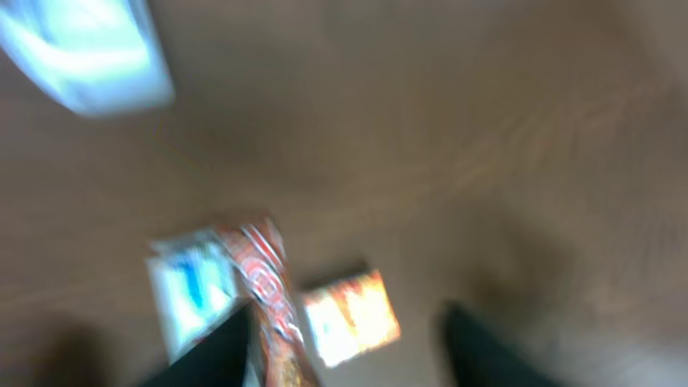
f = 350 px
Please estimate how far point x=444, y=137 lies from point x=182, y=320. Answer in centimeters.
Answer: roughly 34.0 cm
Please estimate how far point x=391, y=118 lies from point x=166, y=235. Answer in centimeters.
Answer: roughly 26.9 cm
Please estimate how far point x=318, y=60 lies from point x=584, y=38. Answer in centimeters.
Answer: roughly 46.7 cm
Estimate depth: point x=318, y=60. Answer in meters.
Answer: It's roughly 0.409 m from the lens.
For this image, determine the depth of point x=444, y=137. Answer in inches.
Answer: 16.8 in or so.
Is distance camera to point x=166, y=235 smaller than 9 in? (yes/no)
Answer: no
